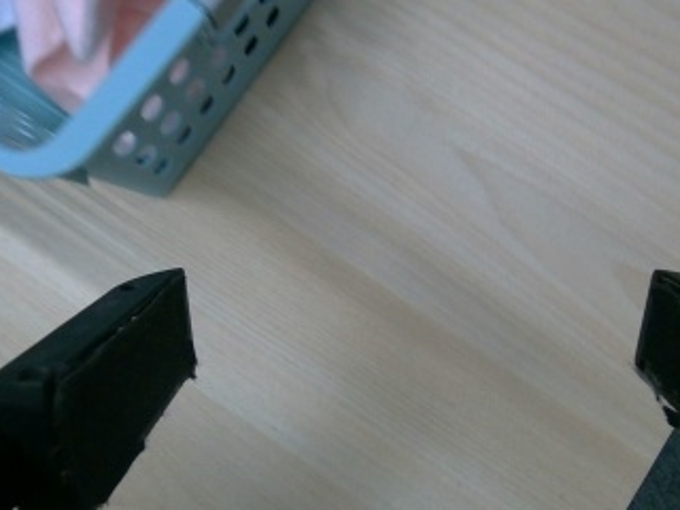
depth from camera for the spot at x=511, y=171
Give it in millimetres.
201mm
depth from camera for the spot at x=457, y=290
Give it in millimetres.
199mm
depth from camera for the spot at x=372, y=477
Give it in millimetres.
196mm
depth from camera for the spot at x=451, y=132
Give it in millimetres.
204mm
